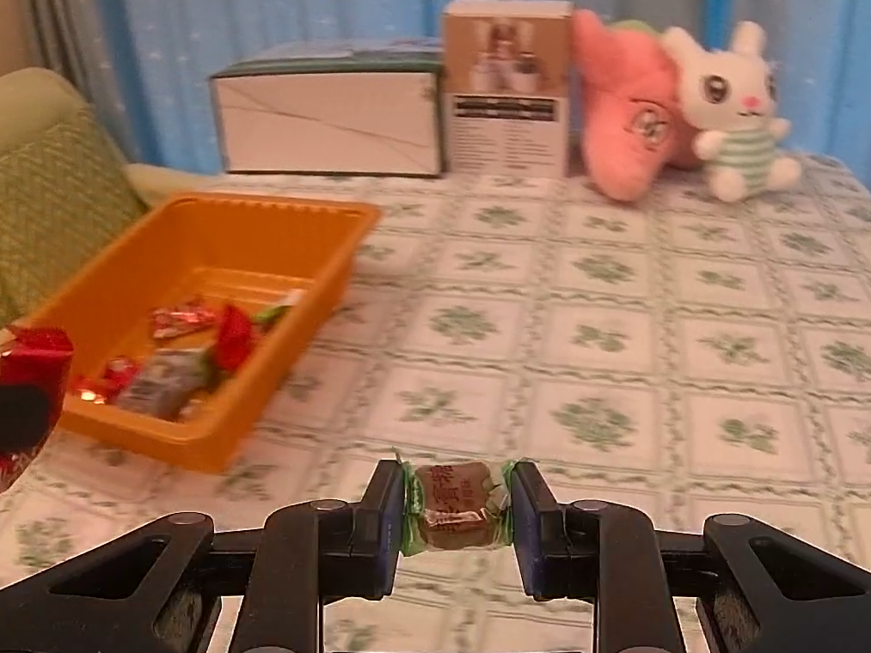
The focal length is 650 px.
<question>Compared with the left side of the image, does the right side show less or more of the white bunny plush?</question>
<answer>More.</answer>
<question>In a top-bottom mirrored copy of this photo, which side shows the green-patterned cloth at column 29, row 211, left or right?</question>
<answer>Left.</answer>
